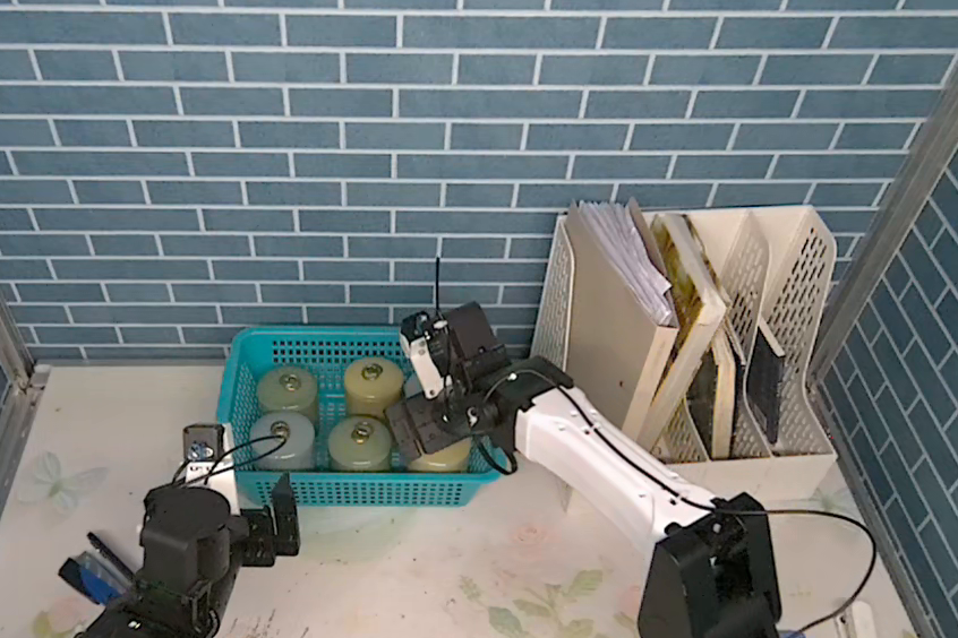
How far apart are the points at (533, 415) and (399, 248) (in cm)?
47.9
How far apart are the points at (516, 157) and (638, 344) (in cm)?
29.8
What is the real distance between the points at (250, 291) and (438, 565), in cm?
46.9
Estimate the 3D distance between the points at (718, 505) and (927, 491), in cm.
58.5
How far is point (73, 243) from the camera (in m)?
1.107
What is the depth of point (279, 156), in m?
1.014
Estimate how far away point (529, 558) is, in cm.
104.2
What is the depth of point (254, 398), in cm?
109.2
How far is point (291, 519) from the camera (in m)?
0.775
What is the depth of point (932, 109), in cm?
96.7
